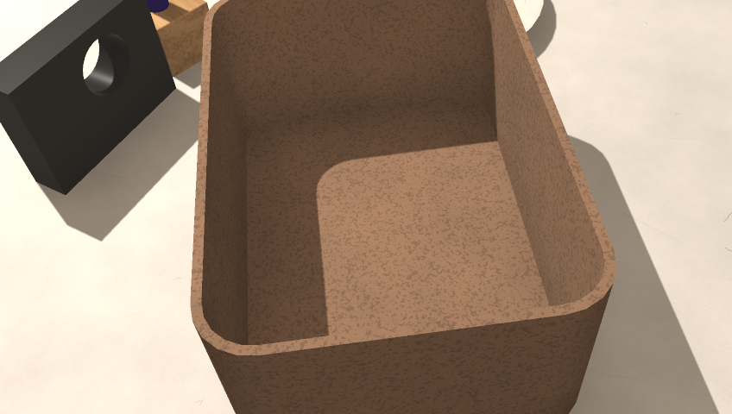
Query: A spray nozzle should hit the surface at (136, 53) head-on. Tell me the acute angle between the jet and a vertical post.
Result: 90°
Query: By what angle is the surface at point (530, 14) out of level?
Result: 16°
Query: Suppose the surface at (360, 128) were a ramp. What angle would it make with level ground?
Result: 0°
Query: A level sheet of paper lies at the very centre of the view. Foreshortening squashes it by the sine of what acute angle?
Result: 50°
